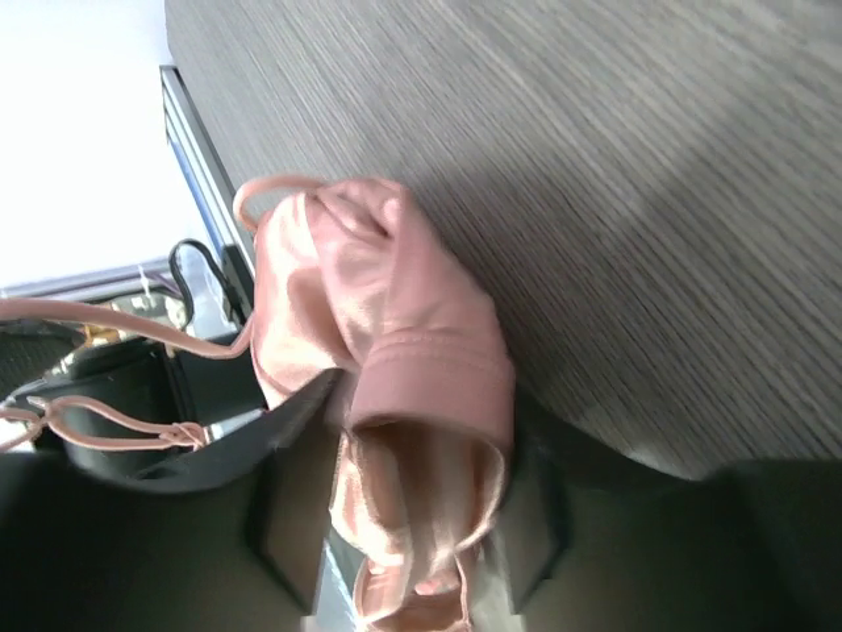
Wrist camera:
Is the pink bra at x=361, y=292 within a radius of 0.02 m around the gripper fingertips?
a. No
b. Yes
a
